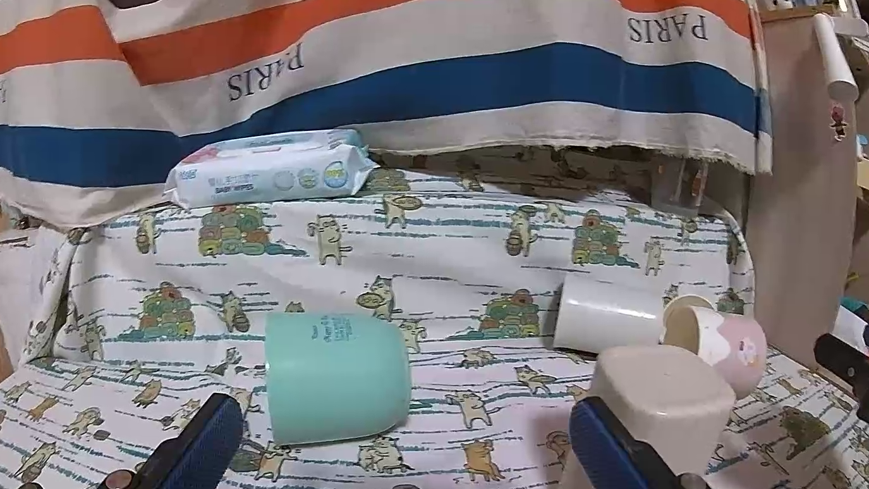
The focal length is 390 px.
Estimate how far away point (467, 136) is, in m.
0.421
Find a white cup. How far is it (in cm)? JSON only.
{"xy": [600, 314], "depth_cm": 35.2}
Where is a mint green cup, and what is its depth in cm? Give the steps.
Location: (336, 371)
Edges: (266, 379), (409, 372)
Apparent span = √((409 − 266)² + (379 − 372)²) = 143 px
Real span ≈ 8.8 cm
Distance from the camera = focal length × real span ÷ apparent span = 390 × 8.8 ÷ 143 = 24.0 cm
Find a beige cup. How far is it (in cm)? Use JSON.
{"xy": [729, 343], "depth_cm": 24.6}
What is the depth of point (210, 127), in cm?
41.9
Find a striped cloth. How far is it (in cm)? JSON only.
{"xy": [171, 9], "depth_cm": 30.0}
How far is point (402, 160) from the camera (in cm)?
51.0
